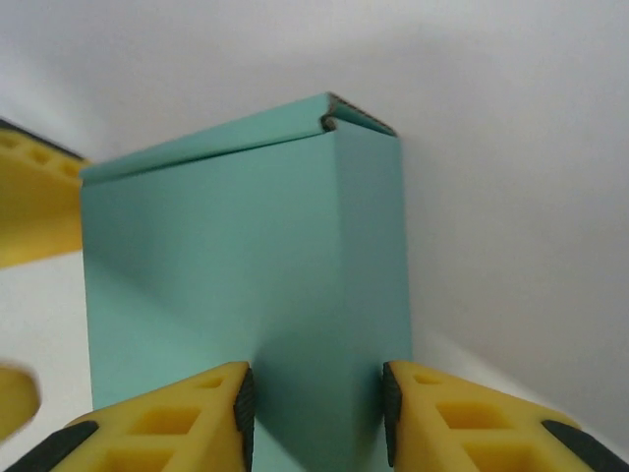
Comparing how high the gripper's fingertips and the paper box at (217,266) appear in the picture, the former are lower.
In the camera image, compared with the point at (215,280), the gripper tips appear lower.
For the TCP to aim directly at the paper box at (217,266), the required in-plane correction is 27 mm to the left and 21 mm up.
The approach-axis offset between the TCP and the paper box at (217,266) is 18 mm.
